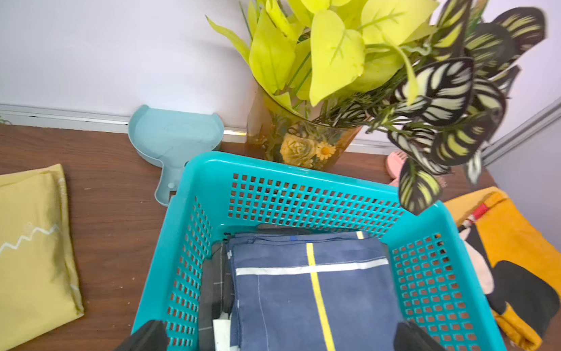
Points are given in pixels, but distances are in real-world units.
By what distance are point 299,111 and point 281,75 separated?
0.048 metres

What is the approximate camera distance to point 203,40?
1.065ft

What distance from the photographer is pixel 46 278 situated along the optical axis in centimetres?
23.4

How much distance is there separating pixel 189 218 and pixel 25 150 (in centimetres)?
28.3

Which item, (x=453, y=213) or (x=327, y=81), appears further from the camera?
(x=453, y=213)

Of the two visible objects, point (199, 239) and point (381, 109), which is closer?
point (381, 109)

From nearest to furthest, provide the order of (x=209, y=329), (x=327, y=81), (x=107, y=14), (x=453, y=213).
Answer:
1. (x=327, y=81)
2. (x=209, y=329)
3. (x=107, y=14)
4. (x=453, y=213)

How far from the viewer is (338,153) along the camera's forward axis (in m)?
0.307

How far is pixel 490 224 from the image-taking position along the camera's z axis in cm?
45.7

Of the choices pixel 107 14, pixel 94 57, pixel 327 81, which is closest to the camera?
pixel 327 81

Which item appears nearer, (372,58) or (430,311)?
(372,58)

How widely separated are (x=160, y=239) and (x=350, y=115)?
22.1cm

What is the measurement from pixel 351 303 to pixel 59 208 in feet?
1.247

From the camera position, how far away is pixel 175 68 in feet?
1.149

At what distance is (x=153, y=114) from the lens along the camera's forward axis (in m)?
0.387

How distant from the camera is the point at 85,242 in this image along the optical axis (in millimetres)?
276

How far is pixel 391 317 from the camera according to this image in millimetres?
285

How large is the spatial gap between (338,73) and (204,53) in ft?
0.868

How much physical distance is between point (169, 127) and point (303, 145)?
9.36 inches

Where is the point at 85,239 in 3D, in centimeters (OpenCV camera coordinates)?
(-24.0, 7.4, 27.7)

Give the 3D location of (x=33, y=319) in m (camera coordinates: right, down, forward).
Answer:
(-0.246, 0.134, 0.219)

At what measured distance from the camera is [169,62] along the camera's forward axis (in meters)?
0.342

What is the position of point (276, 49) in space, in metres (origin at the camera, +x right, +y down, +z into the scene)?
(-0.003, -0.105, 0.208)
